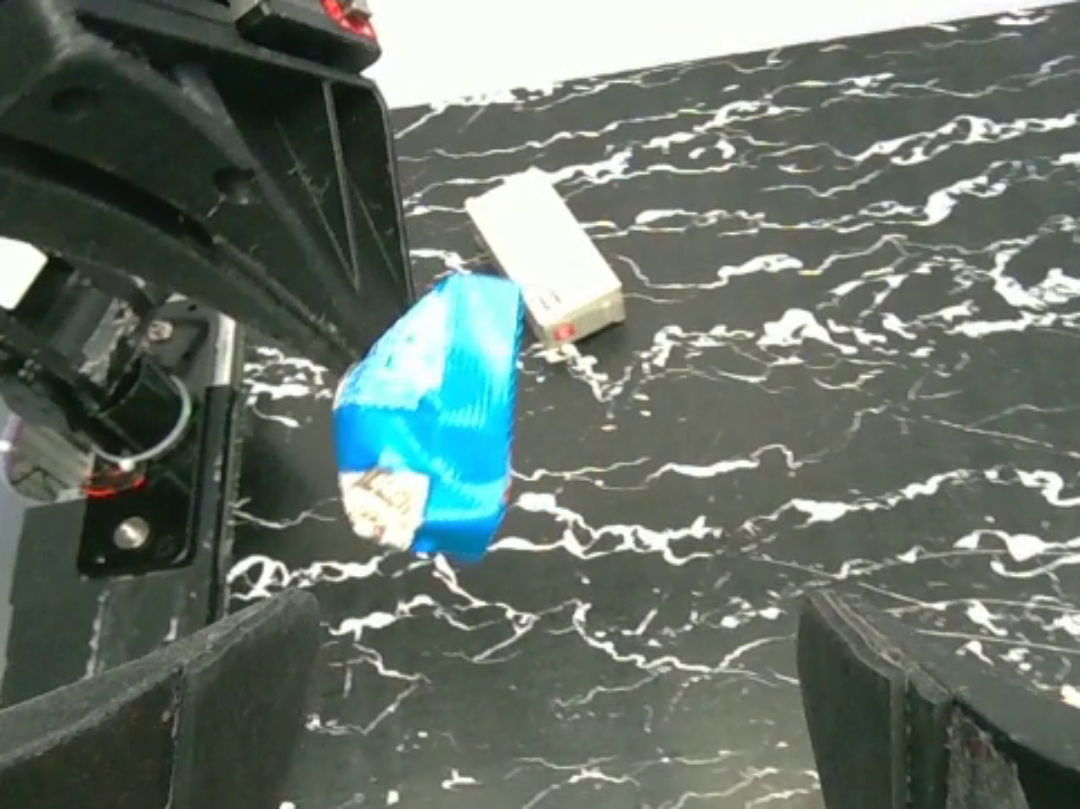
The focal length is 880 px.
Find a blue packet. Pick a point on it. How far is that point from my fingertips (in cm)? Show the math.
Where the fingertips would meet: pixel (559, 605), depth ≈ 14.9 cm
Blue packet: pixel (423, 407), depth ≈ 16.4 cm
Ahead = object depth − fingertip depth = 16.4 − 14.9 = 1.5 cm
Right of the fingertips ≈ -2.6 cm
Down from the fingertips ≈ -3.5 cm
Straight-line distance = √(ahead² + right² + down²) = √(1.5² + (-2.6)² + (-3.5)²) = 4.6 cm
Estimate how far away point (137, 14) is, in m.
0.142
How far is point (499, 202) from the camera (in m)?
0.567
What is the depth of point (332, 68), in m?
0.197
